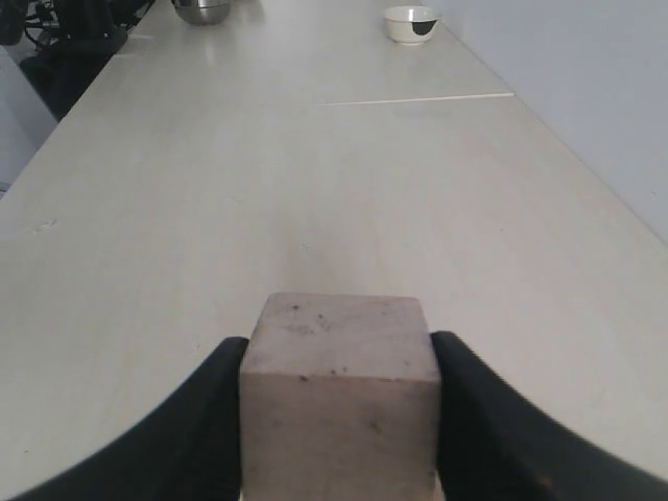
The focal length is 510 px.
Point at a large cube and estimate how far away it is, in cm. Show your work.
Position in the image: (341, 381)
Edges: (241, 397), (438, 397)
Size in the image = 438 - 241 = 197 px
Real size: about 3.8 cm
Depth = focal length * real size / size in the image = 510 * 3.8 / 197 = 9.8 cm
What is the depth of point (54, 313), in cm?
45.1
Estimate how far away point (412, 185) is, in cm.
60.8
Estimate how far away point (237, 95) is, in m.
0.83
